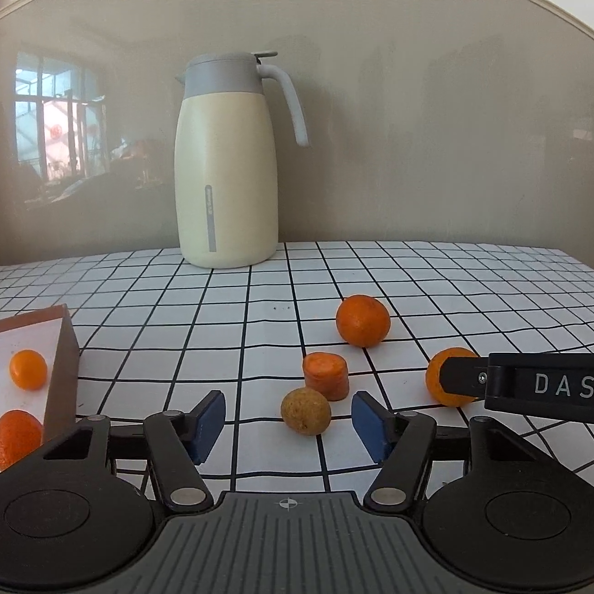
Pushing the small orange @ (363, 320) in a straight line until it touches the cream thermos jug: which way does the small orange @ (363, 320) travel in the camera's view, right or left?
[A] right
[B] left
[B] left
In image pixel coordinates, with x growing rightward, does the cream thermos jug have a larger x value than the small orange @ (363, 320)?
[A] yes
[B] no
[B] no
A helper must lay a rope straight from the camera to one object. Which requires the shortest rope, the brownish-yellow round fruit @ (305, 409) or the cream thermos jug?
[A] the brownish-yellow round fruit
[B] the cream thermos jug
[A] the brownish-yellow round fruit
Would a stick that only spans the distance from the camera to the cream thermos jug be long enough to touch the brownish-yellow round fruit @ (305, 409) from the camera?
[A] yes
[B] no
[A] yes
